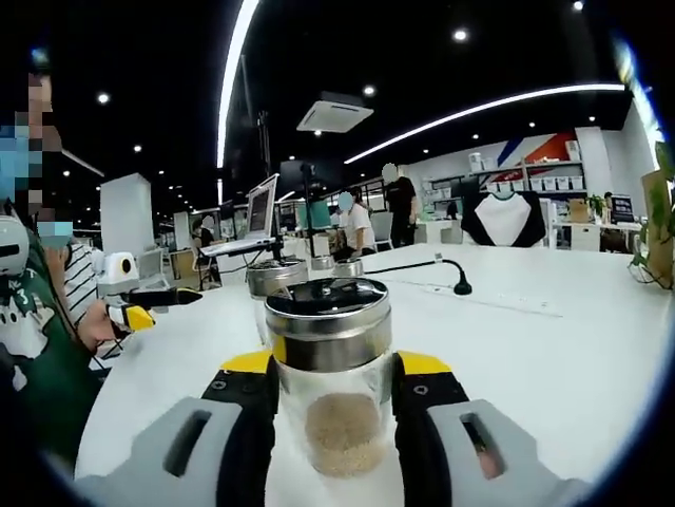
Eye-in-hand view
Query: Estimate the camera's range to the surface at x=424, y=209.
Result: I'd say 5540 millimeters.
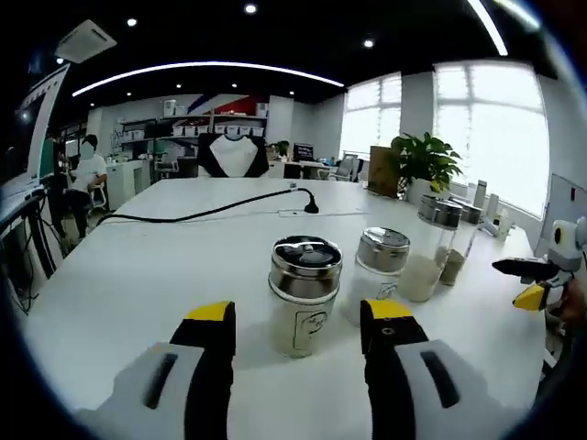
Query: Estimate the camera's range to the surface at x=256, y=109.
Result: I'd say 4458 millimeters.
